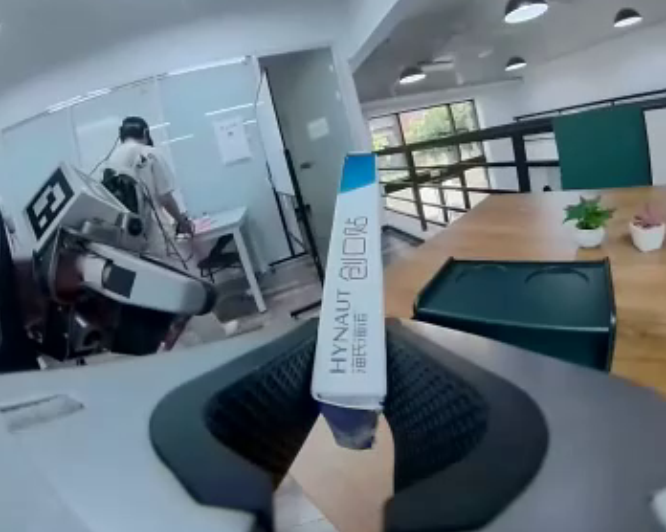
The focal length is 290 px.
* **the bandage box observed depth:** 0.1 m
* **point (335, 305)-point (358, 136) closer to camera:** point (335, 305)
